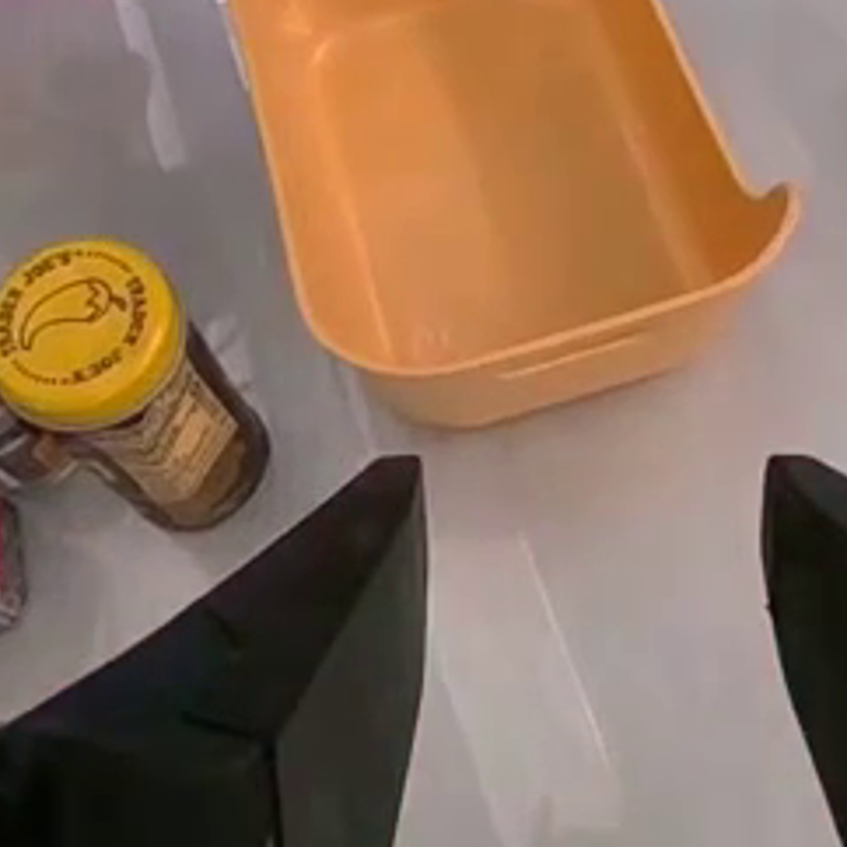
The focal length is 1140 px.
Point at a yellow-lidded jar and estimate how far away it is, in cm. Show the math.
Pixel: (103, 362)
Endpoints: (70, 445), (189, 327)
Size in the image = sqrt((189 - 70)^2 + (445 - 327)^2) = 168 px
Real size: about 4.3 cm
Distance = focal length * real size / size in the image = 1140 * 4.3 / 168 = 29.2 cm
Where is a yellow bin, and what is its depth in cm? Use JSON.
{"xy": [530, 232], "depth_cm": 40.7}
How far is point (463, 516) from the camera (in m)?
0.366
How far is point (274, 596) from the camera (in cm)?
7.5
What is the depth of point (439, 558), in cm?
36.1
